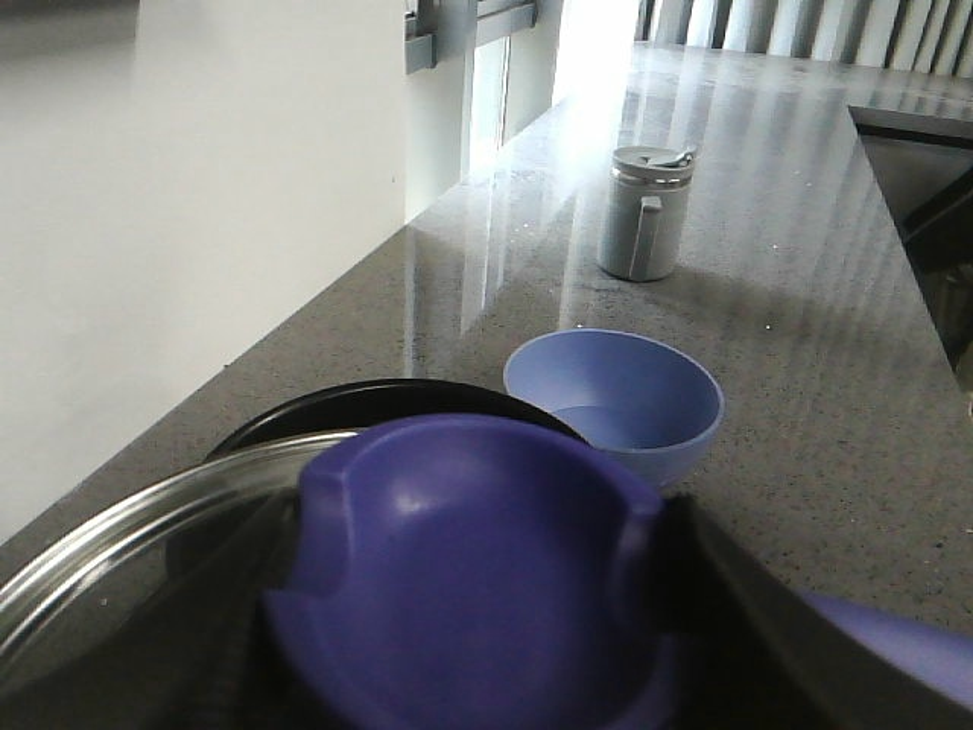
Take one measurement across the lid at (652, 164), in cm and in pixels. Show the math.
Actual size ≈ 8.0 cm
Opposite edges: (614, 164), (694, 164)
Size in pixels = 694 - 614 = 80 px
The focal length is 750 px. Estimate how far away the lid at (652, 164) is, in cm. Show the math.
Distance from the camera = focal length · actual size / size in pixels = 750 · 8.0 / 80 = 75.0 cm
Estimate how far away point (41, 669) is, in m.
0.067
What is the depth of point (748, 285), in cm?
81.4
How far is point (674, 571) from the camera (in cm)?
11.1
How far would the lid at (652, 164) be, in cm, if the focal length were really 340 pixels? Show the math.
Distance from the camera = focal length · actual size / size in pixels = 340 · 8.0 / 80 = 34.0 cm
